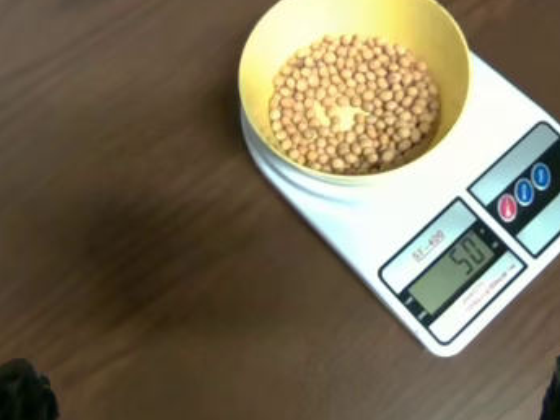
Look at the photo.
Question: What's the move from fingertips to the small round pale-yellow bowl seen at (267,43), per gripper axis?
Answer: The move is 1 inch to the left, 1 inch up and 9 inches forward.

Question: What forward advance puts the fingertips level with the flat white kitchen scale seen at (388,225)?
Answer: About 8 inches along the axis.

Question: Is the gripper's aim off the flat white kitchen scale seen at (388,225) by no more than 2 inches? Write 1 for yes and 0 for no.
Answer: 0

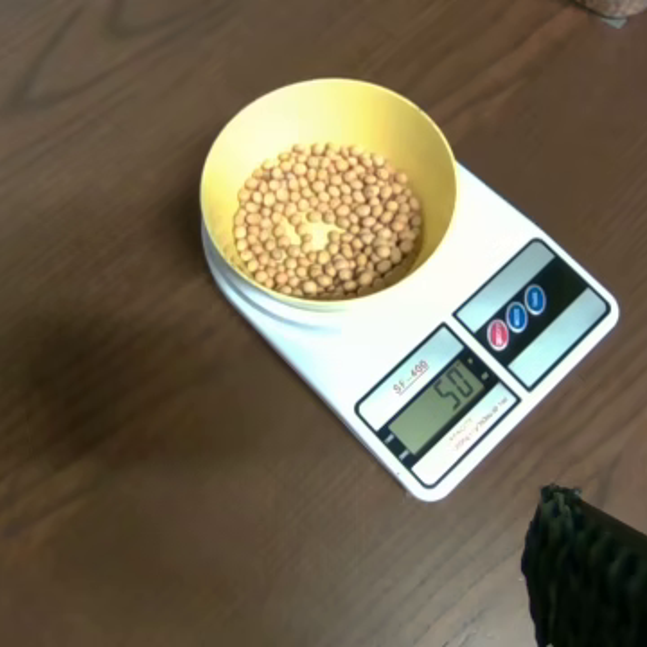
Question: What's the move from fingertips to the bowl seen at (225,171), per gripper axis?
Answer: The move is 1 inch to the left, 0 inches up and 9 inches forward.

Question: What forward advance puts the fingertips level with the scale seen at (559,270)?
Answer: About 9 inches along the axis.

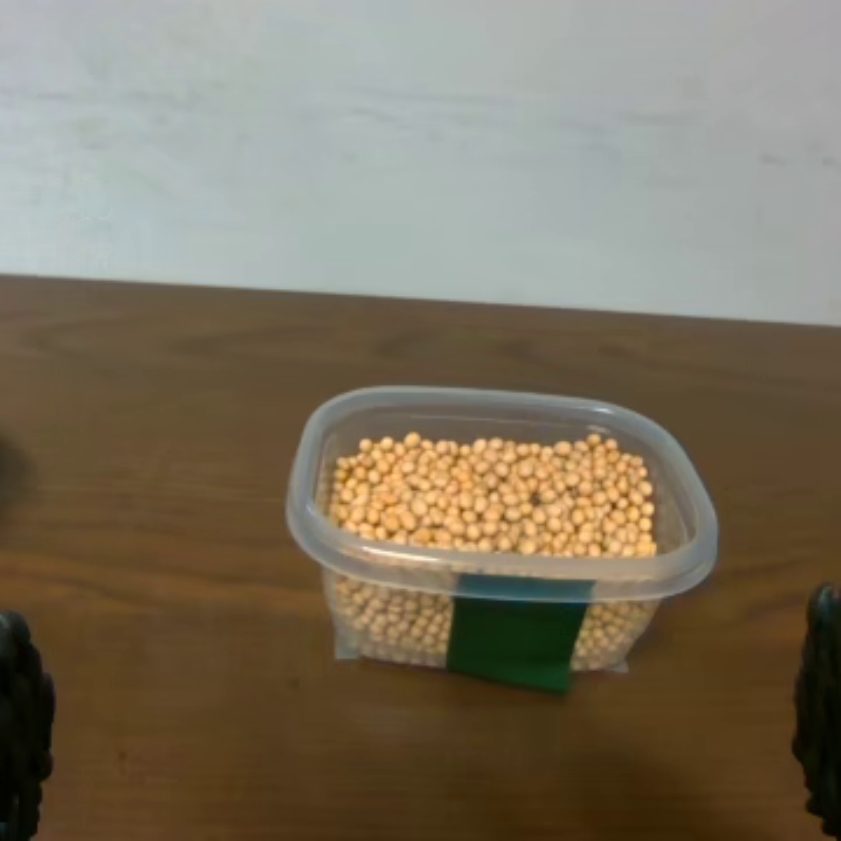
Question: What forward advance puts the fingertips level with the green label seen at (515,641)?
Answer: About 6 inches along the axis.

